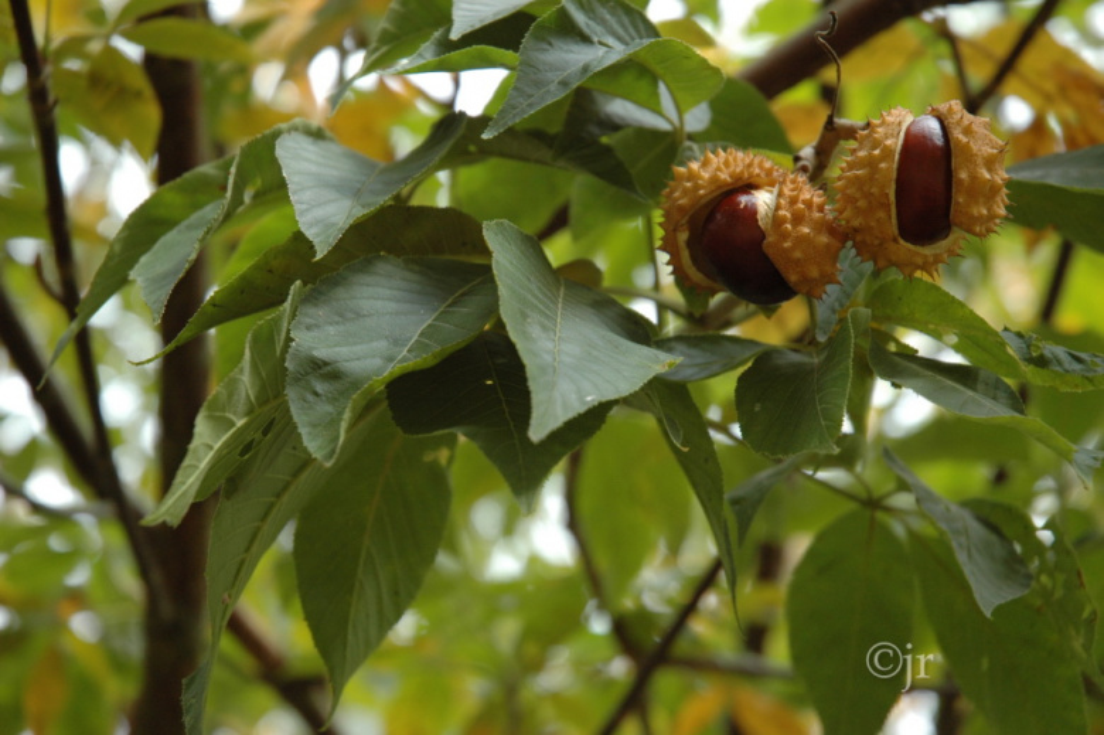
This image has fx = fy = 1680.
From the lens, the green leaf at (x=347, y=249) is about 43.9 cm away.
Going straight from the spiny capsule at (x=922, y=187) to the thin twig at (x=589, y=557) covers 31.6 cm.
The distance from the camera to the thin twig at (x=589, y=557) is 73.2 cm.
